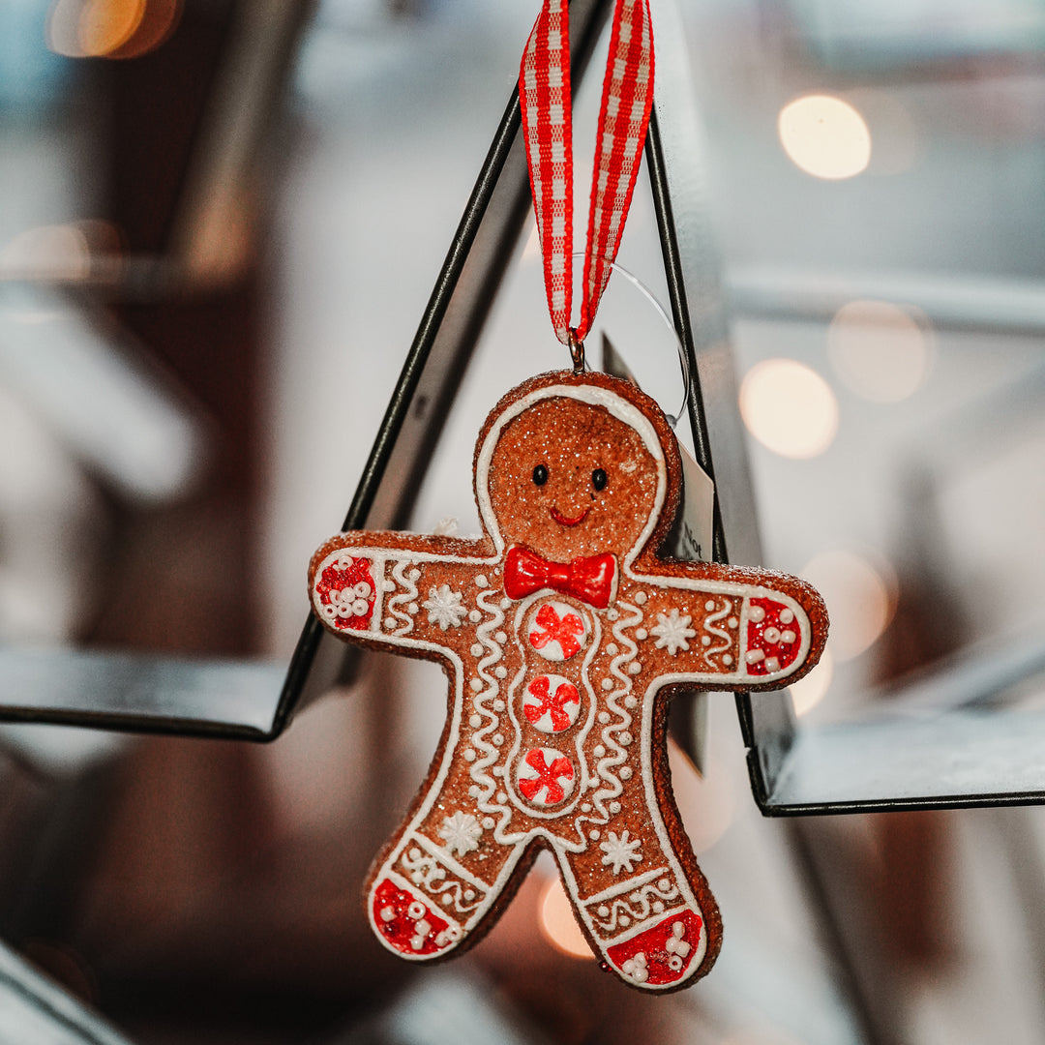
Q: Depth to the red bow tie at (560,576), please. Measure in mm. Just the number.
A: 197
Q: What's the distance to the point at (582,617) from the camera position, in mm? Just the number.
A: 198
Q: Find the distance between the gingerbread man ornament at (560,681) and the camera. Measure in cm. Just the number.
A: 20
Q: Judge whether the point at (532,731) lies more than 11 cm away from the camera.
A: yes
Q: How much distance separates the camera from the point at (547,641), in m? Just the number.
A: 0.20
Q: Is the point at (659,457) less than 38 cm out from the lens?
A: yes
